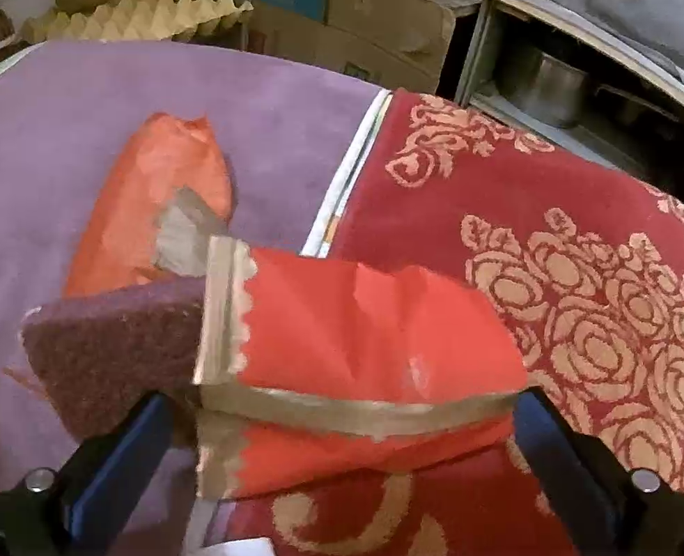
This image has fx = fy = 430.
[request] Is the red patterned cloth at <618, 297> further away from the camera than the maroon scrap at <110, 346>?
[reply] yes
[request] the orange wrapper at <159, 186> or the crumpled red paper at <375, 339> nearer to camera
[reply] It's the crumpled red paper.
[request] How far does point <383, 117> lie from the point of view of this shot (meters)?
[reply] It's 0.262 m away.
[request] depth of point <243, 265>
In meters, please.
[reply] Its depth is about 0.097 m.
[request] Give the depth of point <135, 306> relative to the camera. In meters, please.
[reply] Close to 0.096 m.
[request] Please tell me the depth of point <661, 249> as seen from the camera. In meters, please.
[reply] Close to 0.244 m.
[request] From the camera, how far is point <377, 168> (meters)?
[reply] Looks like 0.233 m.
